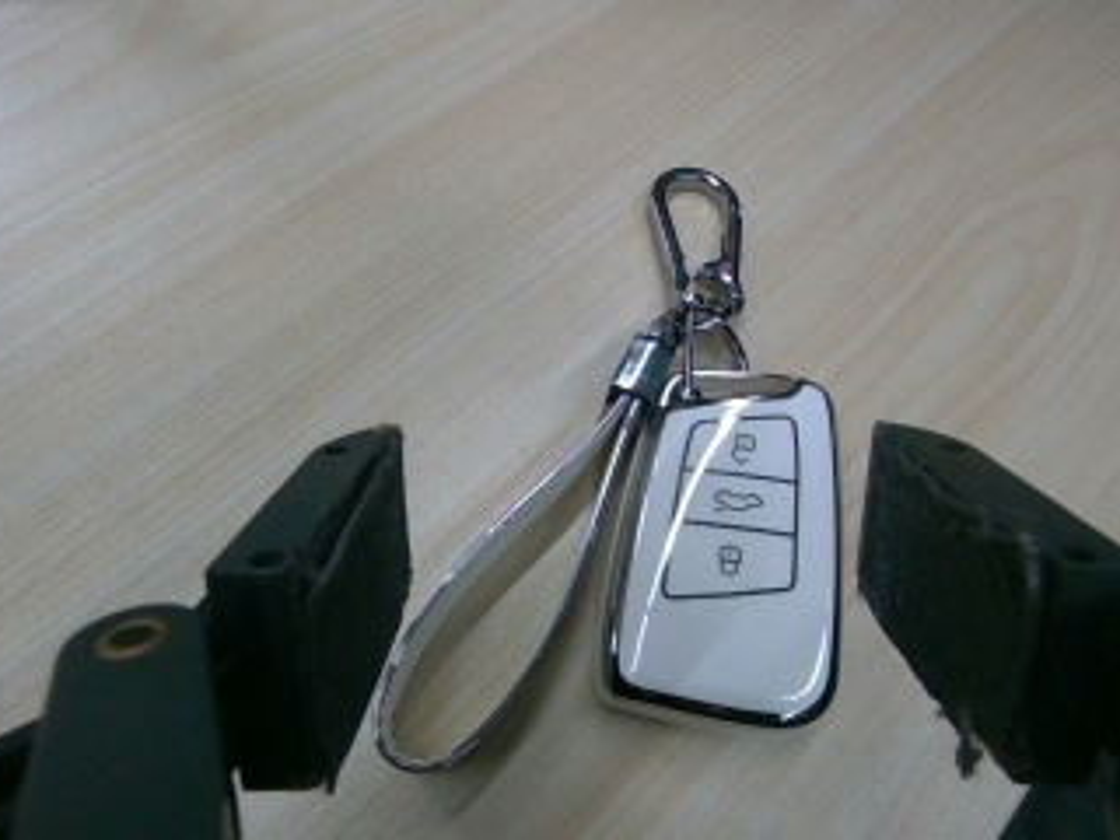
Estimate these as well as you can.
Check whether the key fob measures more than 2cm from side to side.
Options: Yes | No
Yes

The key fob is how far from the camera?
Options: 26cm | 6cm | 13cm
13cm

wondering how long the key fob is
Options: 4cm | 6cm | 2cm | 11cm
6cm

